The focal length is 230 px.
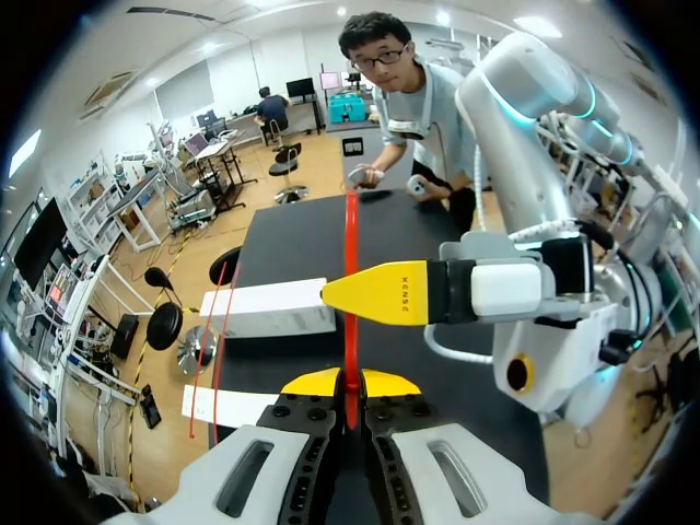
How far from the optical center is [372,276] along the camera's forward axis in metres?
0.100

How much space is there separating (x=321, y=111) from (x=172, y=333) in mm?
4444

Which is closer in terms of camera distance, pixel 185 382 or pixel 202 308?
pixel 202 308

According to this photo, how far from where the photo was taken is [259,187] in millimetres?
2655

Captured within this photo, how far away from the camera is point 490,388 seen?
1.181 ft

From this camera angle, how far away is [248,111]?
3439 millimetres

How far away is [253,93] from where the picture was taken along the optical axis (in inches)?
132.96

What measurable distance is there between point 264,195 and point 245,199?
0.247 m

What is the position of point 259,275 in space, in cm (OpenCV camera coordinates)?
(-26.5, 1.2, 60.5)

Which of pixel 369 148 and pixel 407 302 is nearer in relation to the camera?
pixel 407 302

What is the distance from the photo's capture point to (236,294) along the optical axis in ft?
1.405

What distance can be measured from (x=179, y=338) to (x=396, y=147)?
1860mm

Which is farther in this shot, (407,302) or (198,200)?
(198,200)

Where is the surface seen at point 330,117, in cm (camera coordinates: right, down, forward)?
(-19.9, -124.0, 157.2)

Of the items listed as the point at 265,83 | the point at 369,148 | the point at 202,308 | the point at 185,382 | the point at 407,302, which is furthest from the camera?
the point at 265,83

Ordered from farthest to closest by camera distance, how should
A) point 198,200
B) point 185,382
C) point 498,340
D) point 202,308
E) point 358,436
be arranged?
point 198,200 > point 185,382 > point 202,308 > point 358,436 > point 498,340

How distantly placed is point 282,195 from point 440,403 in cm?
245.5

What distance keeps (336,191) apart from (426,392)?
224.6 centimetres

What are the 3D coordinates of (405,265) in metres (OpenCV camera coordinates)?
(0.021, -0.002, 0.095)

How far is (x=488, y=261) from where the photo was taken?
8.5 centimetres

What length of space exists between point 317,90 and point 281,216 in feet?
13.733

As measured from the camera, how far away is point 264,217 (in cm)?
78.7

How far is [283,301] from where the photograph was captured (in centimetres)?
40.9
